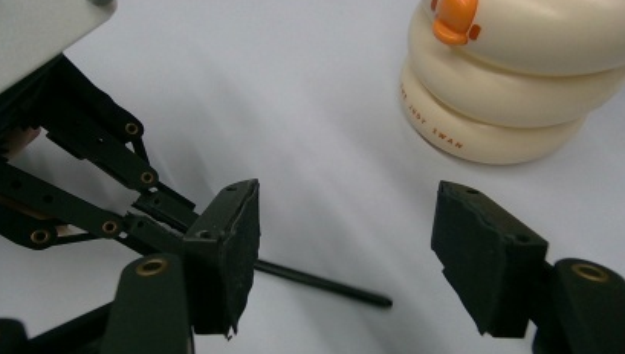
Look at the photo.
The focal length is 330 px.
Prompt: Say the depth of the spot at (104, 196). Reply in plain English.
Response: The photo places the spot at (104, 196) at a depth of 20.5 centimeters.

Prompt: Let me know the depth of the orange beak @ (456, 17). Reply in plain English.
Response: Measured from the camera, the orange beak @ (456, 17) is 12.6 centimeters away.

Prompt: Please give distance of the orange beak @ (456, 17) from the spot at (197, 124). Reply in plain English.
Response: The vector from the orange beak @ (456, 17) to the spot at (197, 124) has a length of 16.8 centimeters.

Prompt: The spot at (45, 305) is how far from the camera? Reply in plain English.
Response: The spot at (45, 305) has a depth from the camera of 17.5 centimeters.

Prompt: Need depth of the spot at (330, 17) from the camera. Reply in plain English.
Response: The spot at (330, 17) appears at a camera distance of 26.9 centimeters.

